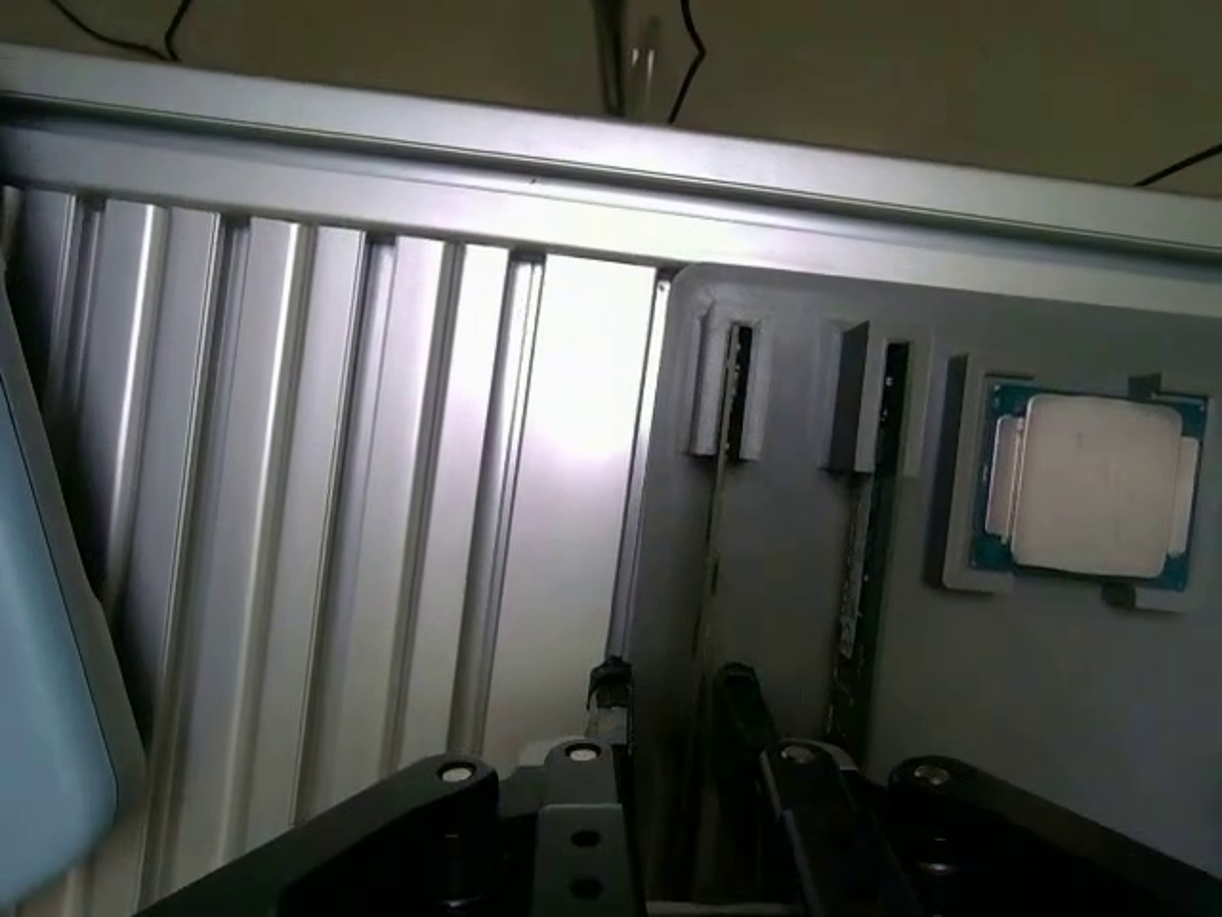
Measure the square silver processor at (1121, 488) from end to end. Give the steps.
True size ≈ 4.8 cm
Endpoints: (994, 473), (1191, 497)
Apparent size = √((1191 - 994)² + (497 - 473)²) = 198 px
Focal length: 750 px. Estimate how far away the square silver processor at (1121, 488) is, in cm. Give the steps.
Distance = focal length · true size / apparent size = 750 · 4.8 / 198 = 18.2 cm
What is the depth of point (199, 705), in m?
0.199
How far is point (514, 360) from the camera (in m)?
0.201
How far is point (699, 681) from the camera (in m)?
0.189
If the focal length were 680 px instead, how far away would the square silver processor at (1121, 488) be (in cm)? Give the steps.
Distance = focal length · true size / apparent size = 680 · 4.8 / 198 = 16.5 cm
